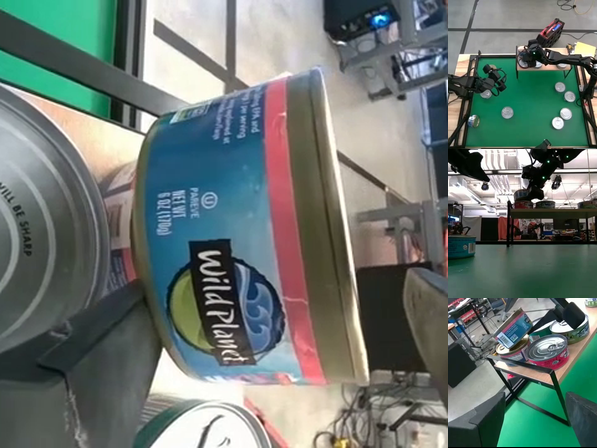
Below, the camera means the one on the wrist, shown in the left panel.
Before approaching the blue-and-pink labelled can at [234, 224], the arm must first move 0.015 metres to the left and 0.025 metres up.
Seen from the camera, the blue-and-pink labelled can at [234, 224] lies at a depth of 0.084 metres.
